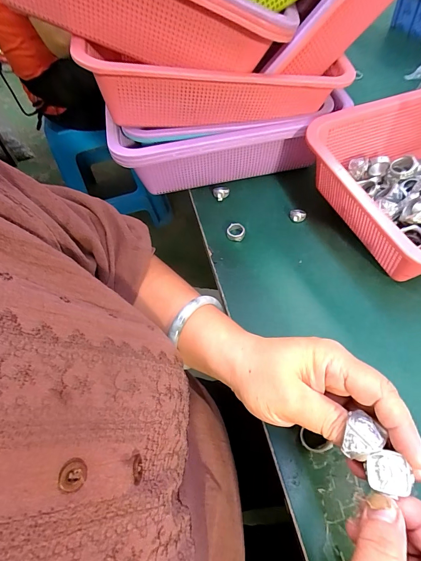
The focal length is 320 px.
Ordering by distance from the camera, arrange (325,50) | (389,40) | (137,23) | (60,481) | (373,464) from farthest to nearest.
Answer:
(389,40) > (325,50) > (137,23) > (373,464) > (60,481)

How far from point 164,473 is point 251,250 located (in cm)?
26.0

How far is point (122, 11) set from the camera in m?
0.276

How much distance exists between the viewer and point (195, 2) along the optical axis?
0.848 ft

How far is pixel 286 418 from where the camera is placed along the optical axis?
19.7cm

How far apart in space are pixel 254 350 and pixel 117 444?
0.101 m

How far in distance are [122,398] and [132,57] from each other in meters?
0.312

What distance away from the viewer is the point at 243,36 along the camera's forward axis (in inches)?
10.99

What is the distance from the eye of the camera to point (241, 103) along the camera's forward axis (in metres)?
0.370

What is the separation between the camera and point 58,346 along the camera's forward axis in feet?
0.563

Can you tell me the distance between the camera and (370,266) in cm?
36.5

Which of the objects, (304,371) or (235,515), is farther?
(235,515)

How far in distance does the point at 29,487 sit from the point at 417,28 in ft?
3.275

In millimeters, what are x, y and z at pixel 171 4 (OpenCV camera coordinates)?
(-32, -224, 256)

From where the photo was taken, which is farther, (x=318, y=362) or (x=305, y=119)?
(x=305, y=119)

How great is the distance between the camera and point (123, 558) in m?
0.151

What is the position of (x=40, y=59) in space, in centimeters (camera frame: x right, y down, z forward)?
(-42.2, -55.0, 78.5)

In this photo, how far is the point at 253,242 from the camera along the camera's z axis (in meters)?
0.395

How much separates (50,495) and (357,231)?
0.364 metres

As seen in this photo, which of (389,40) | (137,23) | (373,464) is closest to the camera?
(373,464)

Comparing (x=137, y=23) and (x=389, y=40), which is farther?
(x=389, y=40)

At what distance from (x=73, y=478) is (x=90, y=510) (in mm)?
17

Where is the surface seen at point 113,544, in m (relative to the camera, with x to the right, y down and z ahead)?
(-0.047, 0.127, 0.151)
